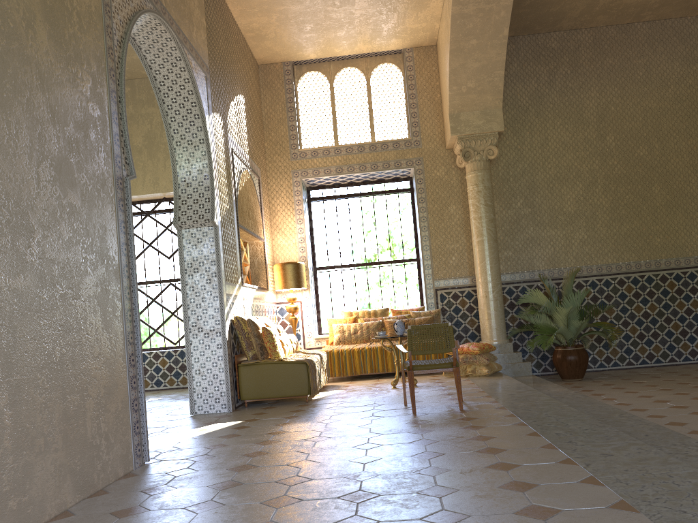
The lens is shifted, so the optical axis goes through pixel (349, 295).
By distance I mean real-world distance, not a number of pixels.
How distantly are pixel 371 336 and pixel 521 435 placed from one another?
7.85 metres

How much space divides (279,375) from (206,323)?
1.50 meters

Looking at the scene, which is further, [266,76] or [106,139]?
[266,76]

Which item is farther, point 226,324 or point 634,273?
point 634,273

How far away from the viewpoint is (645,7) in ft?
45.8

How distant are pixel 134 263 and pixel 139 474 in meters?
2.22

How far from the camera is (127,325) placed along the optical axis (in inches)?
249

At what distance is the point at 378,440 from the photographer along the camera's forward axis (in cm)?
663

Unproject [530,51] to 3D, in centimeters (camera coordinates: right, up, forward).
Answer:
(446, 599, 1482)

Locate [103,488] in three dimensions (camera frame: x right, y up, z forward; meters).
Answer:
(-2.25, -1.77, 5.53)

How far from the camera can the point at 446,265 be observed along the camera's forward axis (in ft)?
48.4

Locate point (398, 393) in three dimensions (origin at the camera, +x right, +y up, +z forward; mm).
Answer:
(868, -1725, 10607)

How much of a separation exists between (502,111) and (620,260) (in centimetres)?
459

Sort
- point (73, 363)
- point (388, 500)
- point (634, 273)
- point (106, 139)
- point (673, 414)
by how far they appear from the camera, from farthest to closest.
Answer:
point (634, 273) > point (673, 414) > point (106, 139) > point (73, 363) > point (388, 500)

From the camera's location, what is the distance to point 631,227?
14502 mm

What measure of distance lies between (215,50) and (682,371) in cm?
1170

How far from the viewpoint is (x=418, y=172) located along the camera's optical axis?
48.8ft

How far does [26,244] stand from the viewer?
4.67 m

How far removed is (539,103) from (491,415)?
9.90 metres

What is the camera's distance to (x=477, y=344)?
1243 cm

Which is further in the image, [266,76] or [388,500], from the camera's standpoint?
[266,76]

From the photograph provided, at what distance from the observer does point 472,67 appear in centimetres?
1307

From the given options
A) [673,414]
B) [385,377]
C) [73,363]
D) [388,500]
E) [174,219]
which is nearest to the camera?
[388,500]
